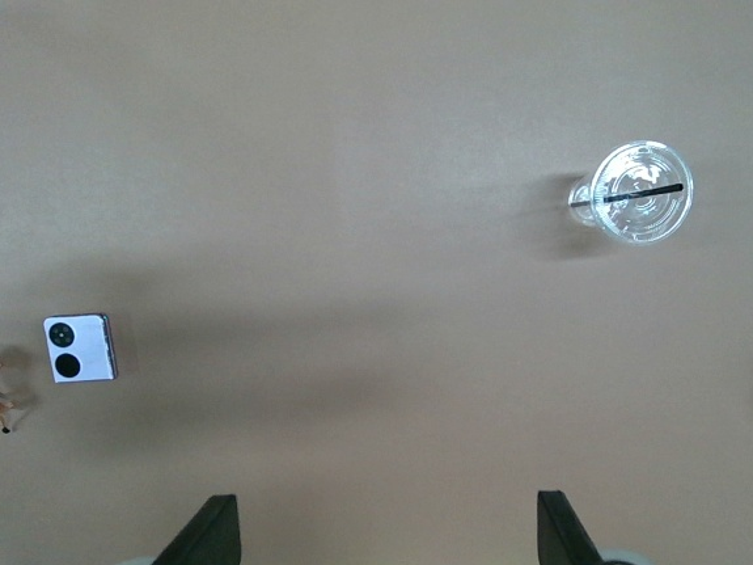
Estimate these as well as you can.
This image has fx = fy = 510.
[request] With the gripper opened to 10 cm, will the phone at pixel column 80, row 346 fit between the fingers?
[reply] yep
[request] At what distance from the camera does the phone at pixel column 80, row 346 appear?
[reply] 0.632 m
